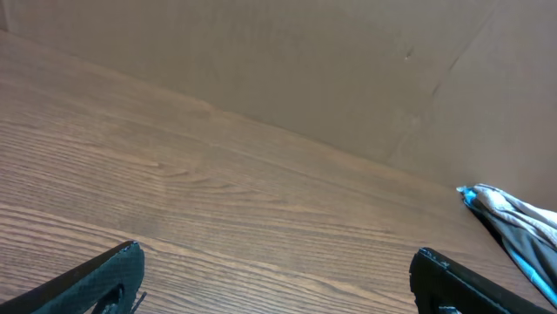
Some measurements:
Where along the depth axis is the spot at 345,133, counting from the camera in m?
From the lens, the spot at 345,133 is about 0.645m away.
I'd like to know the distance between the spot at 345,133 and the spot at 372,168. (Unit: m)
The distance of the spot at 345,133 from the spot at 372,168 is about 0.101m.
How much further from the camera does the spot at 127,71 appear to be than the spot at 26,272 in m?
The additional distance from the camera to the spot at 127,71, beyond the spot at 26,272, is 0.345m.
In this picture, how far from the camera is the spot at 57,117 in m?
From the viewpoint of this photo, the spot at 57,117 is 0.376m away.
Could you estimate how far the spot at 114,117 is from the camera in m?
In camera coordinates, the spot at 114,117 has a depth of 0.426m.
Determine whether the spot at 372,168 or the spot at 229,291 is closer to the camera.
For the spot at 372,168 versus the spot at 229,291, closer to the camera is the spot at 229,291.
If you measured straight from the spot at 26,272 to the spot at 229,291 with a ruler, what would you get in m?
Going straight from the spot at 26,272 to the spot at 229,291 covers 0.159m.
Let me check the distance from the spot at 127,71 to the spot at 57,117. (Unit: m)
The real-world distance between the spot at 127,71 and the spot at 57,117 is approximately 0.217m.
